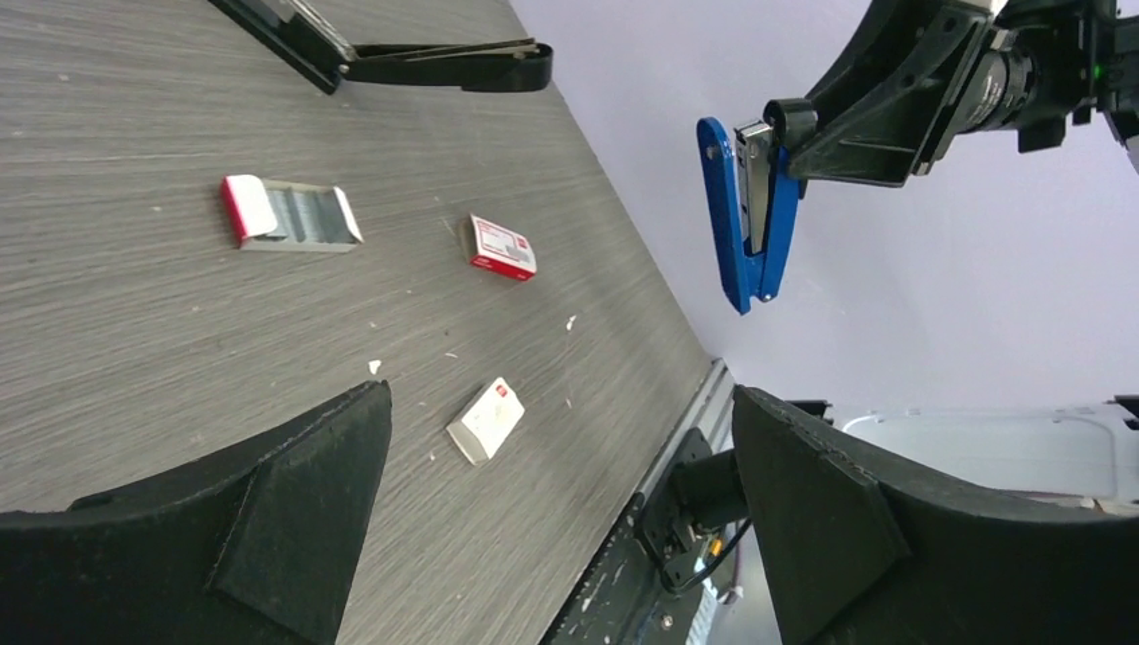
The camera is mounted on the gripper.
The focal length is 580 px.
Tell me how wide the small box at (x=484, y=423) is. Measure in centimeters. 3.3 cm.
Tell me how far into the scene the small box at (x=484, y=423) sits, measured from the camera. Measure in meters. 0.363 m.
